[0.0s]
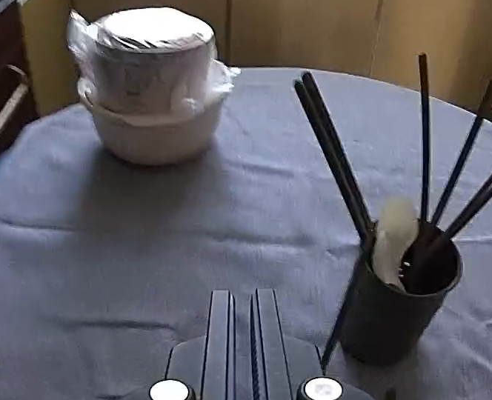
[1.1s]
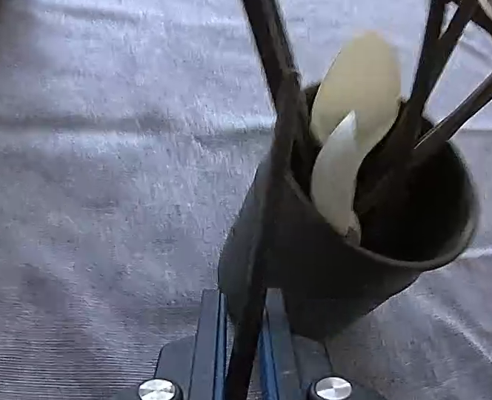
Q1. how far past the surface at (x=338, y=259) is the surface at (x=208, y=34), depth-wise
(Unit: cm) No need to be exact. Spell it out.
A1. Nineteen centimetres

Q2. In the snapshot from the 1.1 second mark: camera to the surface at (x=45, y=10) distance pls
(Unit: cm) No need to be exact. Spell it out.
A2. Thirty centimetres

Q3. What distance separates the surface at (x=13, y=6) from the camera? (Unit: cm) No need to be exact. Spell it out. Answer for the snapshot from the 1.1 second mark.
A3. Twenty-nine centimetres

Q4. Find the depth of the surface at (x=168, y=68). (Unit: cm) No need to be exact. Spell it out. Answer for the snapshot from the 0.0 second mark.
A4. Forty-five centimetres

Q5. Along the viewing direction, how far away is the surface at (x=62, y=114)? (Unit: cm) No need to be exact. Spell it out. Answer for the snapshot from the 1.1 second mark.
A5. Twenty-five centimetres

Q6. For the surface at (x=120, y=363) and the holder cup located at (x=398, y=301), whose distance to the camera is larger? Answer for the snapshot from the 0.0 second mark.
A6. The surface at (x=120, y=363)

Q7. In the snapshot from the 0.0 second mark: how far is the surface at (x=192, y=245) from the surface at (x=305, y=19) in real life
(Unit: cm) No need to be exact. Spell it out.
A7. Ninety-three centimetres

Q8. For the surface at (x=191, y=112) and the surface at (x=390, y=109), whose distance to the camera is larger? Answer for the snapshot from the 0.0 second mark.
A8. The surface at (x=390, y=109)

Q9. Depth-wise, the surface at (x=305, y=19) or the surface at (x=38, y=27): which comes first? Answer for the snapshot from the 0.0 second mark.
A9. The surface at (x=38, y=27)

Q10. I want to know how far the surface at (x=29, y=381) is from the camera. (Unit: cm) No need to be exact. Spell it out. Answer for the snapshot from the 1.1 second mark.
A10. Seventeen centimetres

